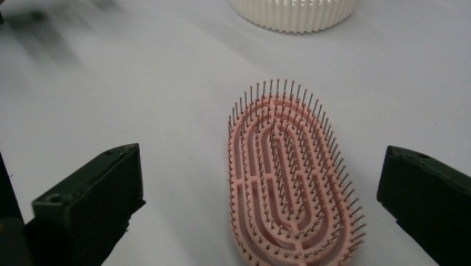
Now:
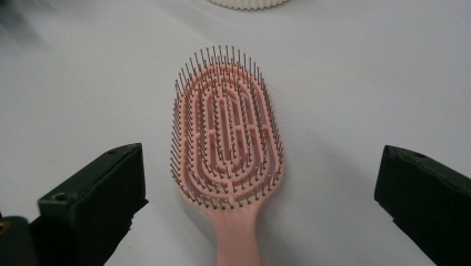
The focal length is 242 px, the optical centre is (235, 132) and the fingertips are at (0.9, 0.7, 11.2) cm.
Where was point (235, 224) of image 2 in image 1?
out of view
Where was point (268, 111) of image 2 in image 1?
[329, 153]
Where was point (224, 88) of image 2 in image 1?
[280, 124]
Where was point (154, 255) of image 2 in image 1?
out of view
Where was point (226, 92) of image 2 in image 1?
[282, 130]
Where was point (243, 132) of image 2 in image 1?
[305, 179]
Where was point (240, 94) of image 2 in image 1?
[298, 133]
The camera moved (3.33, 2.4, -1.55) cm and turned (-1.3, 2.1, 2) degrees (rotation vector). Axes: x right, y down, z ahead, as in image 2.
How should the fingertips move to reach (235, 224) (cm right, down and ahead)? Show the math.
Match in image 1: out of view, so can't triangulate
Depth ≈ 12.6 cm
Right of the camera = (x − centre x) × depth / focal length = (235 − 235) × 12.6 / 242 = 0.0 cm
Down from the camera = (y − centre y) × depth / focal length = (224 − 132) × 12.6 / 242 = 4.8 cm
From the fingertips = (right, down, depth) − fingertips = (0.0, 4.8, 12.6) − (0.9, 0.7, 11.2) = (-0.9, 4.1, 1.4) cm
Between the fingers? no
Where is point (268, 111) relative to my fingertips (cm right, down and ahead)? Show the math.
Match in image 1: (329, 153)
Lens distortion: small
Without the rotation = (329, 153) rotated by (1.3, -2.1, -2) degrees = (319, 144)
Disparity in x = 319 − 268 = 51 px
Pixels from centre = 319 − 235 = 84 px
Depth = (focal length × move right − pixels from centre × move ahead) / disparity = (242 × 3.33 − 84 × (-1.55)) / 51 = (805.86 − (-130.2)) / 51 = 936.06 / 51 = 18.4 cm
Right of the camera = (x − centre x) × depth / focal length = (268 − 235) × 18.4 / 242 = 2.5 cm
Down from the camera = (y − centre y) × depth / focal length = (111 − 132) × 18.4 / 242 = -1.6 cm
From the fingertips = (right, down, depth) − fingertips = (2.5, -1.6, 18.4) − (0.9, 0.7, 11.2) = (1.6, -2.3, 7.2) cm
Between the fingers? no
